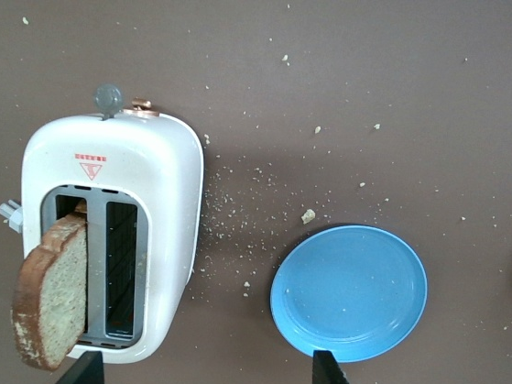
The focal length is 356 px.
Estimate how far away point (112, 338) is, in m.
0.323
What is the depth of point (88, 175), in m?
0.271
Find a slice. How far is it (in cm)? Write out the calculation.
Position in the image: (50, 295)
Edge pixels: (44, 369), (53, 223)
Size in pixels = sqrt((53 - 44)^2 + (369 - 223)^2) = 146 px
Actual size ≈ 10.8 cm
Distance = focal length * actual size / size in pixels = 356 * 10.8 / 146 = 26.3 cm
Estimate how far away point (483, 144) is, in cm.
41.0
